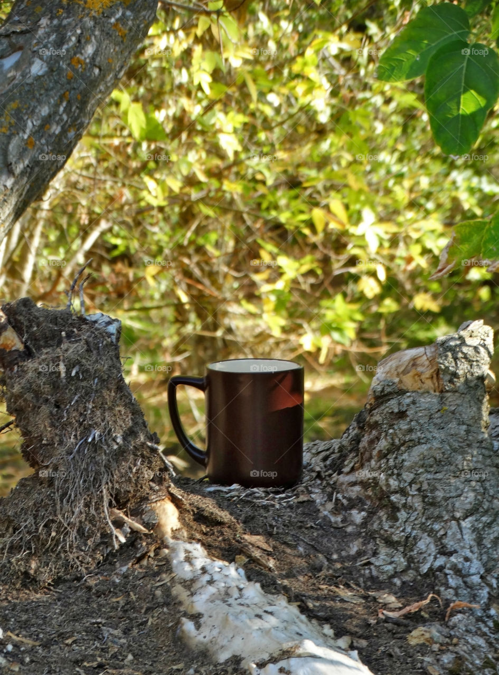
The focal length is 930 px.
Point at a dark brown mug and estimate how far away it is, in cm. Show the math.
Position in the image: (247, 421)
Endpoints: (230, 359), (269, 487)
Size in the image = sqrt((269 - 230)**2 + (487 - 359)**2) = 134 px
True size ~ 11.1 cm
Distance = focal length * true size / size in the image = 930 * 11.1 / 134 = 77.0 cm
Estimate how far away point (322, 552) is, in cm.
70.6
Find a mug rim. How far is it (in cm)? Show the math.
Position in the image: (255, 370)
Endpoints: (205, 366), (302, 366)
Size in the image = 302 - 205 = 97 px
True size ~ 8.2 cm
Distance = focal length * true size / size in the image = 930 * 8.2 / 97 = 78.6 cm
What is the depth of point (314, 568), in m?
0.69
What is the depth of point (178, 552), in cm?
67.4
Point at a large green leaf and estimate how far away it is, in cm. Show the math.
Position in the image: (422, 41)
Endpoints: (379, 78), (461, 8)
Size in the image = sqrt((461 - 379)**2 + (78 - 8)**2) = 108 px
True size ~ 8.0 cm
Distance = focal length * true size / size in the image = 930 * 8.0 / 108 = 68.9 cm
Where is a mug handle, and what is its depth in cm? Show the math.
Position in the image: (176, 416)
Endpoints: (179, 375), (193, 459)
Size in the image = sqrt((193 - 179)**2 + (459 - 375)**2) = 85 px
True size ~ 7.3 cm
Distance = focal length * true size / size in the image = 930 * 7.3 / 85 = 79.9 cm
